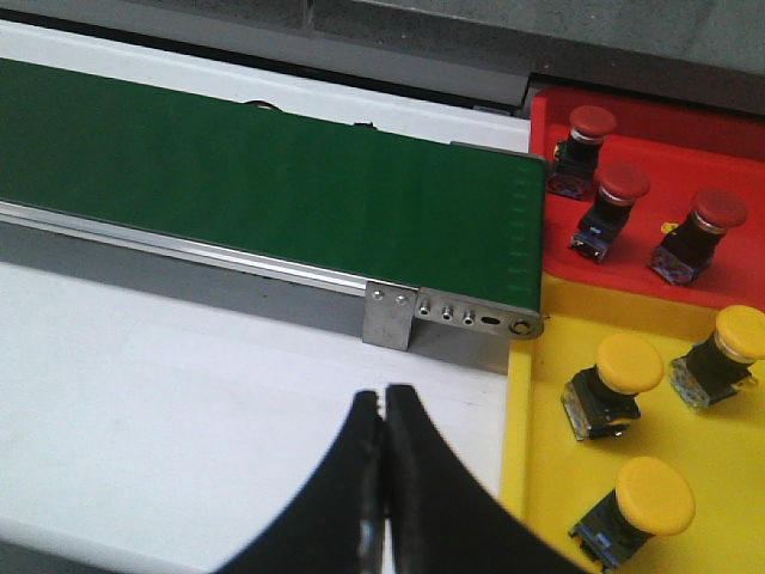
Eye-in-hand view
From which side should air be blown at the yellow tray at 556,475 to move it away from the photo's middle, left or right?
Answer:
left
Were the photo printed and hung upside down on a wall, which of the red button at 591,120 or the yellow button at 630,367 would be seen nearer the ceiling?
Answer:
the yellow button
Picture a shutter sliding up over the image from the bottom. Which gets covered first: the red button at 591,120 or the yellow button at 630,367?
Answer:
the yellow button
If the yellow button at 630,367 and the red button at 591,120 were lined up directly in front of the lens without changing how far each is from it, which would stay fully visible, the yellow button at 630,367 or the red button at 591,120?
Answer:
the yellow button
